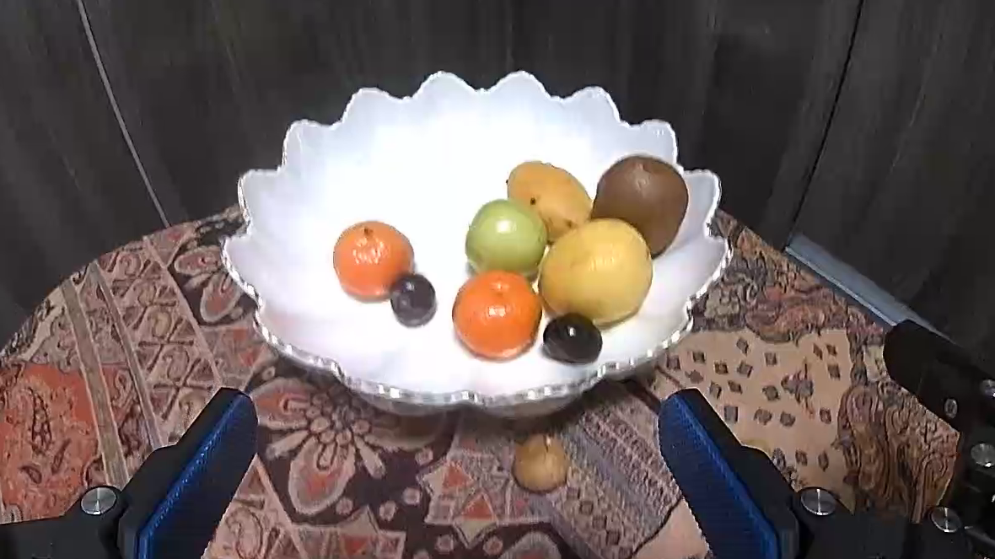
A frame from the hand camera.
Is the white scalloped bowl at (419, 161) located up or down from the yellow fruit at (597, 271), as seen in the picture?
a) up b) down
Answer: a)
The yellow fruit at (597, 271) stays put while the white scalloped bowl at (419, 161) is moved to it. Is that move closer to the camera or farther from the camera?
a) closer b) farther
Answer: a)
The smooth dark purple fruit at (410, 294) doesn't move. Which way, right or left, does the yellow fruit at (597, 271) need to travel in the image to reach it?
a) right b) left
Answer: b)
Is the white scalloped bowl at (419, 161) found to the left or right of the yellow fruit at (597, 271) in this wrist-cam image?
a) left b) right
Answer: a)
With the white scalloped bowl at (419, 161) as the fixed target, is the smooth dark purple fruit at (410, 294) moved down or up in the image?
a) down b) up
Answer: b)
Can you confirm whether the yellow fruit at (597, 271) is wider than 0.02 m?
a) No b) Yes
Answer: b)
